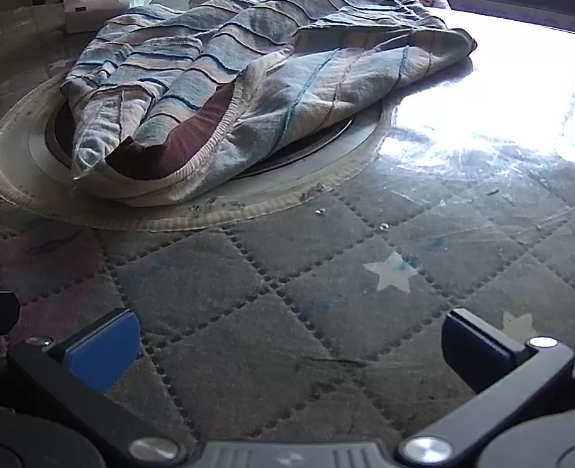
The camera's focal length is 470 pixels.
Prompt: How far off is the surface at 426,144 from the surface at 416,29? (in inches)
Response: about 6.8 in

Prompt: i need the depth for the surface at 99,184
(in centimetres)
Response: about 22.2 cm

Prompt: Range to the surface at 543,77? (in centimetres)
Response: about 37.8 cm

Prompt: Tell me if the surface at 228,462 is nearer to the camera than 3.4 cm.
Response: nope

